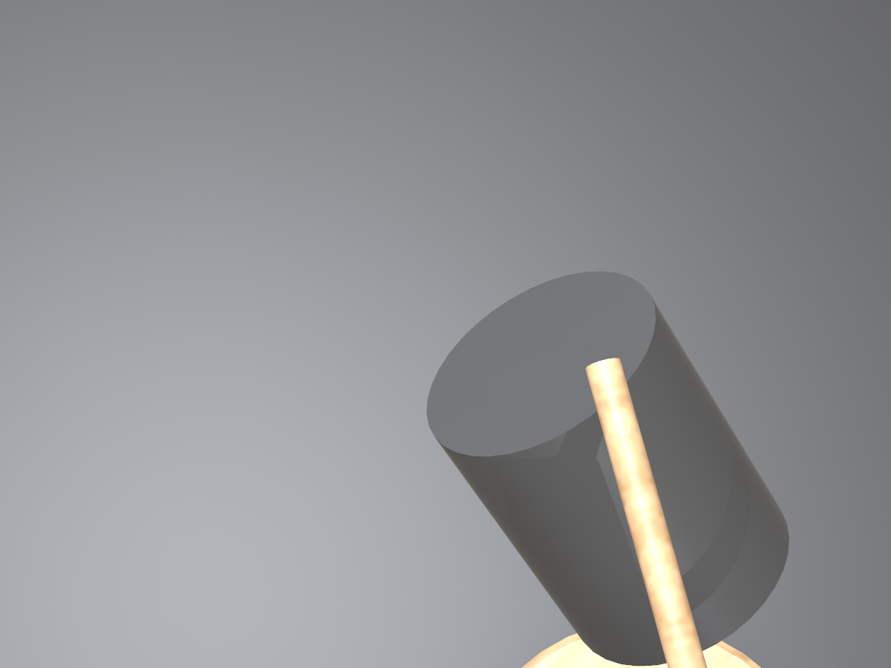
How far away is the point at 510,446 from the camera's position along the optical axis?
553 mm

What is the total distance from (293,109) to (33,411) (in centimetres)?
16.6

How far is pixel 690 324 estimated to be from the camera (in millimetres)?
795

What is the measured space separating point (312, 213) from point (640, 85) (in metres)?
0.148

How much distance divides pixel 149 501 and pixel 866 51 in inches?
13.84

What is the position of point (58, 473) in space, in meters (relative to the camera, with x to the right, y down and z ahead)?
(-0.154, 0.056, 0.783)

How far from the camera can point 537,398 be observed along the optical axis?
0.563 m

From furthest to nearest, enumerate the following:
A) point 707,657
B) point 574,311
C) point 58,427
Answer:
point 58,427 > point 707,657 > point 574,311

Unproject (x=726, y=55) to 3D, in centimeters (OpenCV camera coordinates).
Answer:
(11.9, -11.8, 83.3)

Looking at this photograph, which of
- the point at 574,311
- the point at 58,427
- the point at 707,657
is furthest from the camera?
the point at 58,427

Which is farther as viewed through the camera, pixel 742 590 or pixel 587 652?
pixel 587 652

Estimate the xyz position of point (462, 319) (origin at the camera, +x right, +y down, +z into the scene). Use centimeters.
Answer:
(0.7, -0.6, 79.9)

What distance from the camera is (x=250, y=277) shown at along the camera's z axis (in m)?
0.807

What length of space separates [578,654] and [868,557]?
12.1 centimetres

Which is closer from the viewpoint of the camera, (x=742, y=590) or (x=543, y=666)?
(x=742, y=590)

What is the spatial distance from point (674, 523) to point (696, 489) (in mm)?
12

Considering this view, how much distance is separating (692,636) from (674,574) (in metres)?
0.017

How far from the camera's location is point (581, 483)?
55.5 centimetres

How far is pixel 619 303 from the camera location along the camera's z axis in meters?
0.577

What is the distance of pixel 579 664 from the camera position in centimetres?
74.0

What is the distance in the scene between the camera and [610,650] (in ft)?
1.984

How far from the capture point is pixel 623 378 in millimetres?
535

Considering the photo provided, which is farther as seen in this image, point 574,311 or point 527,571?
point 527,571
